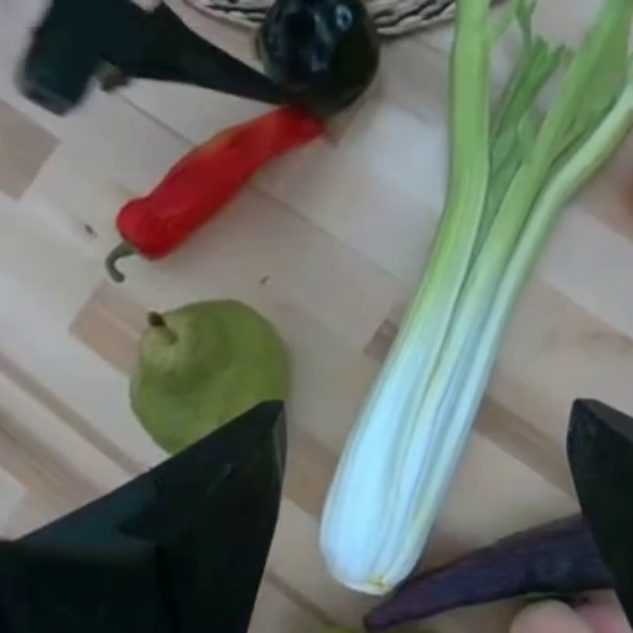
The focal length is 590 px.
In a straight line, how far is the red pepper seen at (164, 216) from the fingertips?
0.245 m
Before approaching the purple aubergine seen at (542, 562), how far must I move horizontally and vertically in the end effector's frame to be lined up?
0.070 m right / 0.151 m down
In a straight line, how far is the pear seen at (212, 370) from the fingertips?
0.167 m
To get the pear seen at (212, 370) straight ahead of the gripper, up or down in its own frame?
down
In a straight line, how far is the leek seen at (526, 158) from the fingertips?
0.212 m
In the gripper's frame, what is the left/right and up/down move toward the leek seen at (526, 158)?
0.063 m right / 0.030 m up
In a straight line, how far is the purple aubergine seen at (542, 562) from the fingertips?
0.209 m
